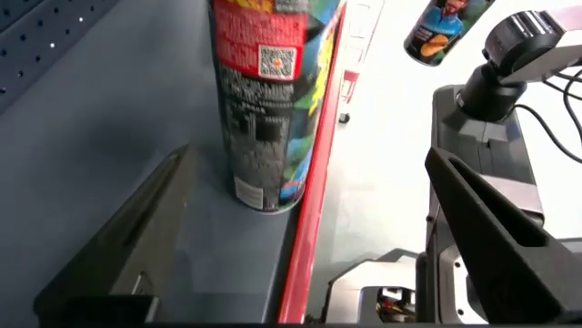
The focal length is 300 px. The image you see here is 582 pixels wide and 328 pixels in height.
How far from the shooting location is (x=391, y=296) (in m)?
0.980

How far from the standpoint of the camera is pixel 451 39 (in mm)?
416

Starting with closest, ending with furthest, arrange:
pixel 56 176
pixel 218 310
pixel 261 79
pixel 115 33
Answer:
pixel 261 79
pixel 218 310
pixel 56 176
pixel 115 33

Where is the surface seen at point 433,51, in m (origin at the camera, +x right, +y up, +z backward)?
(0.212, 0.175, -0.437)

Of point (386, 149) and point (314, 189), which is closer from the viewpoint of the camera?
point (314, 189)

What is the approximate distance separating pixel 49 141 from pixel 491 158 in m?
0.585

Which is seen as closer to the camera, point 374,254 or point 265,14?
point 265,14

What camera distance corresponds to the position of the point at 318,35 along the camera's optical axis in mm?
138

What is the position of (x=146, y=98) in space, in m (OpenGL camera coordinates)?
(-0.151, 0.074, -0.311)

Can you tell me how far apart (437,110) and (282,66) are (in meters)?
0.478

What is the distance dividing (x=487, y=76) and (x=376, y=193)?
0.953m

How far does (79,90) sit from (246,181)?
0.755 ft

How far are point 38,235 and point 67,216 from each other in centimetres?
2.2

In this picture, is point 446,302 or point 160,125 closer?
point 160,125

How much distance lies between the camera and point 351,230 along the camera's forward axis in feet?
4.209

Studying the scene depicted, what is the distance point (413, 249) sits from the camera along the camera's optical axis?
1250 mm

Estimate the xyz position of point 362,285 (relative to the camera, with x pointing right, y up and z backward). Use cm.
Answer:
(22.9, -36.8, -94.5)

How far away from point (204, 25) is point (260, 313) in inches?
13.96

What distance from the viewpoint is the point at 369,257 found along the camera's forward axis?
1.225 meters

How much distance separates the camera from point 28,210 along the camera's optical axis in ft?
0.782

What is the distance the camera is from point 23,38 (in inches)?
11.64

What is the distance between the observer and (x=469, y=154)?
479 millimetres

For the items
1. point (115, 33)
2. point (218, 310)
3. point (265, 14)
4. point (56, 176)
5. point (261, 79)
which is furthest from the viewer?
point (115, 33)
